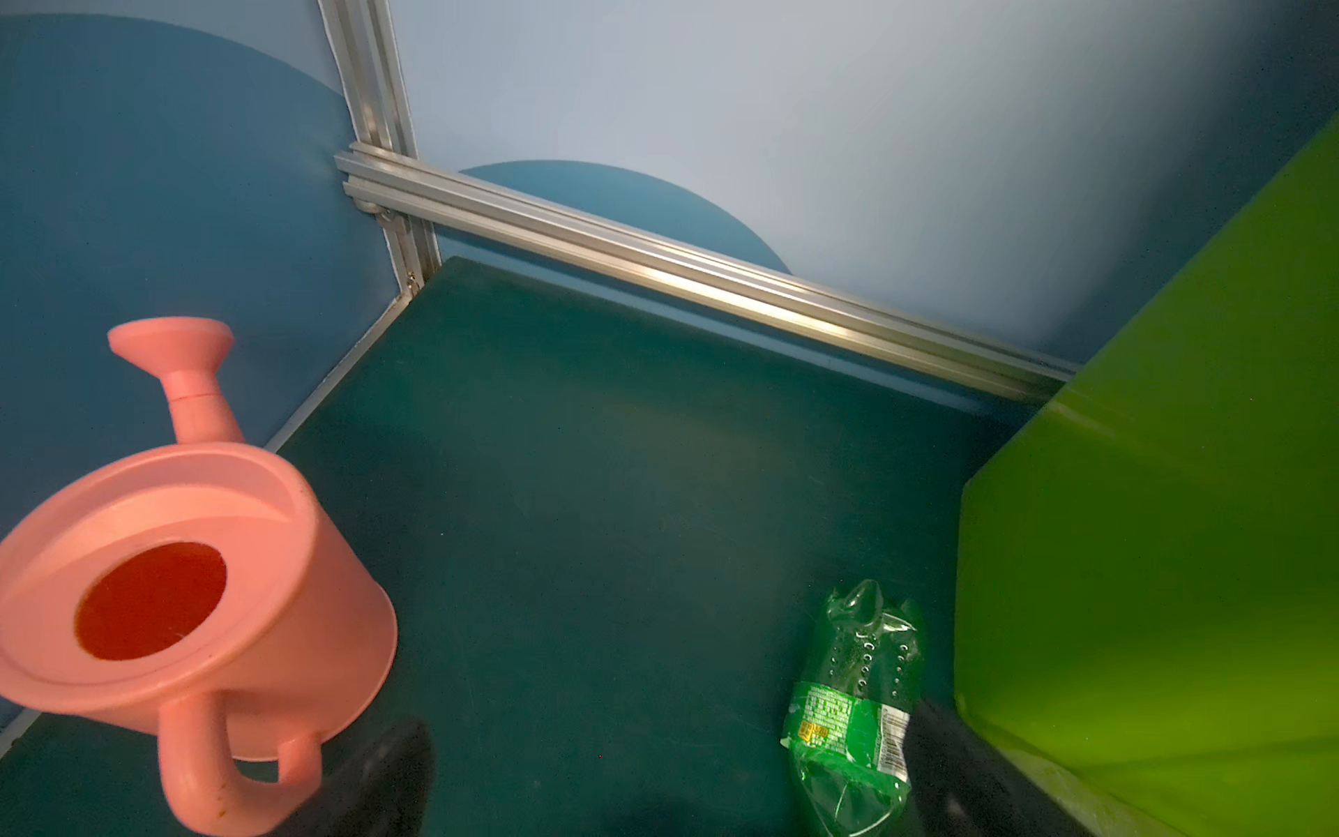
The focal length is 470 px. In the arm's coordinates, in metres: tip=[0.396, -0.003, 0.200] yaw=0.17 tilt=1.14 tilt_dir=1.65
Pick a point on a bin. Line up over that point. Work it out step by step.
Bin: pixel (1159, 506)
Where the gripper would land: (585, 810)
Error right in the picture ≈ 0.255 m
Error up in the picture ≈ 0.102 m
Picture right, in the arm's axes = (cos(yaw), sin(yaw)) = (cos(0.17), sin(0.17)) = (0.986, 0.169)
Picture up, in the arm's axes = (-sin(yaw), cos(yaw)) = (-0.169, 0.986)
Move = error right × picture right + error up × picture up = 0.255 × (0.986, 0.169) + 0.102 × (-0.169, 0.986) = (0.234, 0.144) m
New position = tip + move = (0.396, -0.003) + (0.234, 0.144) = (0.630, 0.141) m
Length of the move = √(0.234² + 0.144²) = 0.275 m
Lined up before moving (within 0.02 m)? 0.275 ≥ 0.02, so no
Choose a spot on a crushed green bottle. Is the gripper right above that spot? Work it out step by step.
Crushed green bottle: pixel (856, 696)
Where the gripper would land: (585, 810)
Error right in the picture ≈ 0.142 m
Error up in the picture ≈ 0.046 m
Picture right, in the arm's axes = (cos(yaw), sin(yaw)) = (cos(0.17), sin(0.17)) = (0.986, 0.169)
Picture up, in the arm's axes = (-sin(yaw), cos(yaw)) = (-0.169, 0.986)
Move = error right × picture right + error up × picture up = 0.142 × (0.986, 0.169) + 0.046 × (-0.169, 0.986) = (0.132, 0.069) m
New position = tip + move = (0.396, -0.003) + (0.132, 0.069) = (0.528, 0.066) m
Length of the move = √(0.132² + 0.069²) = 0.149 m
Lined up (within 0.02 m)? 0.149 ≥ 0.02, so no
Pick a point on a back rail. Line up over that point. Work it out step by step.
Back rail: pixel (724, 280)
Where the gripper would land: (585, 810)
Error right in the picture ≈ 0.077 m
Error up in the picture ≈ 0.321 m
Picture right, in the arm's axes = (cos(yaw), sin(yaw)) = (cos(0.17), sin(0.17)) = (0.986, 0.169)
Picture up, in the arm's axes = (-sin(yaw), cos(yaw)) = (-0.169, 0.986)
Move = error right × picture right + error up × picture up = 0.077 × (0.986, 0.169) + 0.321 × (-0.169, 0.986) = (0.022, 0.330) m
New position = tip + move = (0.396, -0.003) + (0.022, 0.330) = (0.418, 0.327) m
Length of the move = √(0.022² + 0.330²) = 0.331 m
Lined up before moving (within 0.02 m)? 0.331 ≥ 0.02, so no
